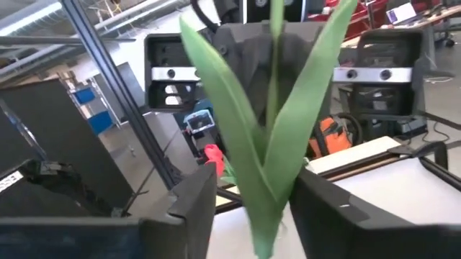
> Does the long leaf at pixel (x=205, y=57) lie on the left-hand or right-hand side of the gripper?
Left.
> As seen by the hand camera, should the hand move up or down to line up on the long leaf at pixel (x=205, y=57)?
Up.
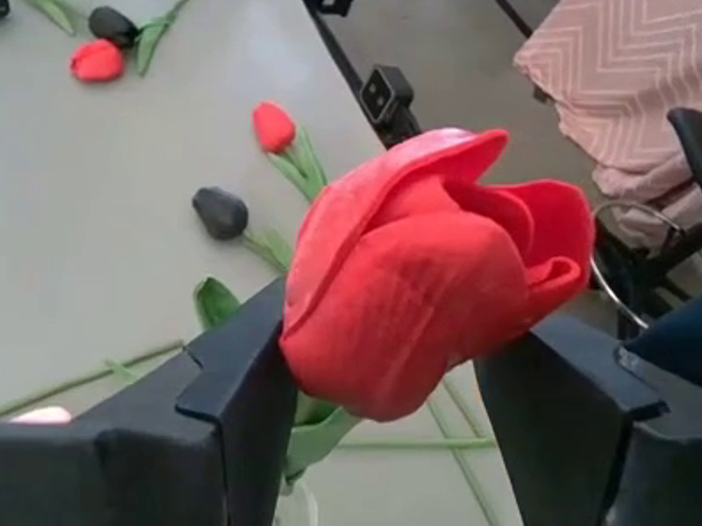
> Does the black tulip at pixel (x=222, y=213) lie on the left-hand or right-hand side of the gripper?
Left.
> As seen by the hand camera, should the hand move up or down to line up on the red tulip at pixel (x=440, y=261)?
Up.
